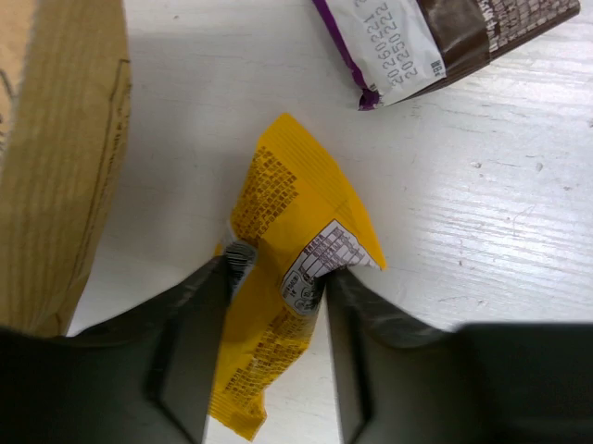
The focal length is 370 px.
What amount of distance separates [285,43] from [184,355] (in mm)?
105

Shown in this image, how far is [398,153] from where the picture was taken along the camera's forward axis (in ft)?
0.422

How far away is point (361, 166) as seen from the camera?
134mm

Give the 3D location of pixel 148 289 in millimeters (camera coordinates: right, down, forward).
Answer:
(-71, 33, 184)

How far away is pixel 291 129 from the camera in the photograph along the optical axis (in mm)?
129

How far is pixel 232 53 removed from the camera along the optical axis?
0.429ft

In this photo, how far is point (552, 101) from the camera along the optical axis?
0.365 feet

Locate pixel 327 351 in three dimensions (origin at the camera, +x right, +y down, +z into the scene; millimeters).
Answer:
(18, 58, 168)

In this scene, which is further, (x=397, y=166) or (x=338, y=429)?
(x=338, y=429)

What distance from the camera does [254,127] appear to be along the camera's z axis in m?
0.139

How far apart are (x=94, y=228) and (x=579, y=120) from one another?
14.7 centimetres

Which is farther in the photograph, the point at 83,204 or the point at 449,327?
the point at 449,327

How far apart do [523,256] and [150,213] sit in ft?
0.502

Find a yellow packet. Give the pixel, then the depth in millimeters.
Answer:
(287,268), 130 millimeters

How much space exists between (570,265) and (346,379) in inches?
3.71

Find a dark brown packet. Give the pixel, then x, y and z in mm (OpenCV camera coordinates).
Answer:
(463,42), at (48, -50, 99)

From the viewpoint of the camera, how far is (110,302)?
194mm

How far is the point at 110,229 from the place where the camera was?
17.6cm

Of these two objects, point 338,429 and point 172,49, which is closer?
point 172,49
